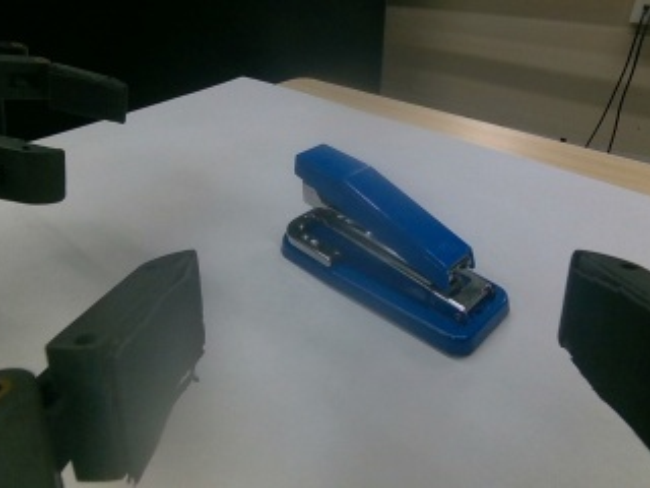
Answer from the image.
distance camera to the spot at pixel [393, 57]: 160.1 centimeters.
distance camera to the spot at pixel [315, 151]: 25.5 centimeters.
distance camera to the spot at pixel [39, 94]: 24.1 centimeters.
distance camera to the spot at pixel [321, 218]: 25.9 centimeters.
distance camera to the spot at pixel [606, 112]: 121.5 centimeters.
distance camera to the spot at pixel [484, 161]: 35.6 centimeters.
